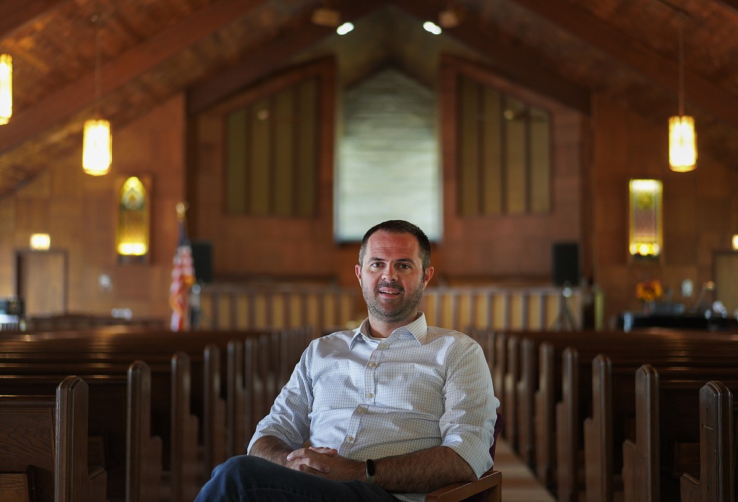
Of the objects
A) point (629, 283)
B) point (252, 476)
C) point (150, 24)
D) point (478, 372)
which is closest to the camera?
point (252, 476)

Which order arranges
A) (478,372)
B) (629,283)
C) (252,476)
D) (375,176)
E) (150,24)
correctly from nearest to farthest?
(252,476), (478,372), (150,24), (629,283), (375,176)

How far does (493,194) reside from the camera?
13469 millimetres

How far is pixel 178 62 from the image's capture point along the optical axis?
37.4 feet

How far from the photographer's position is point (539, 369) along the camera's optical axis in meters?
5.41

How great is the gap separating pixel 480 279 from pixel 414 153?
2.91 meters

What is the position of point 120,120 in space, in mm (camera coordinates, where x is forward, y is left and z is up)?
(12156, 3805, 1992)

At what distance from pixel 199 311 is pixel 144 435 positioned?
25.2 feet

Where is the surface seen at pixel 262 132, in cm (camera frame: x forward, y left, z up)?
(1357, 183, 203)

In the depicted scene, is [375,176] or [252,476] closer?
[252,476]

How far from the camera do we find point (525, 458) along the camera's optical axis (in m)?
5.39

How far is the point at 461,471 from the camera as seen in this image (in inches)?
84.3

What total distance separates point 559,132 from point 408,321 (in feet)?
36.1

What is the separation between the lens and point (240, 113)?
44.0 feet

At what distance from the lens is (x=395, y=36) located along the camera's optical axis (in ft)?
47.6

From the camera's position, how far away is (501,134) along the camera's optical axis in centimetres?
1341

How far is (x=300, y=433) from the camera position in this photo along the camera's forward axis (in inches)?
98.1

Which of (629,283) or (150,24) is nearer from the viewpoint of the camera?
(150,24)

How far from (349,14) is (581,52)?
3.69 meters

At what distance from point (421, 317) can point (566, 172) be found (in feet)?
35.5

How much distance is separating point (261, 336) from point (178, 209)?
650cm

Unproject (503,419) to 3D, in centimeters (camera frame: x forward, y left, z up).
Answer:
(253, -43, -54)
